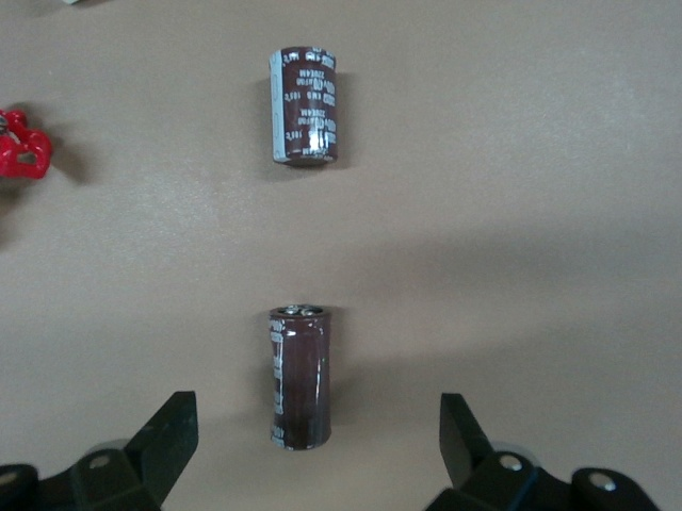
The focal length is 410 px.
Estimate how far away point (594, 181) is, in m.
0.206
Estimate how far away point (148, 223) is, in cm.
20.6
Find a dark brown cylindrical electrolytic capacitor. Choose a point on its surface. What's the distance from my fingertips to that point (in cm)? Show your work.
Where the fingertips would meet: at (318, 416), depth: about 16.4 cm
Dark brown cylindrical electrolytic capacitor: at (299, 327), depth: about 18.3 cm
Ahead = object depth - fingertip depth = 18.3 - 16.4 = 1.9 cm
Right of the fingertips: about -0.9 cm
Down from the fingertips: about -3.2 cm
Total distance = sqrt(ahead^2 + right^2 + down^2) = sqrt(1.9^2 + (-0.9)^2 + (-3.2)^2) = 3.8 cm
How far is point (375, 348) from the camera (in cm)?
21.2
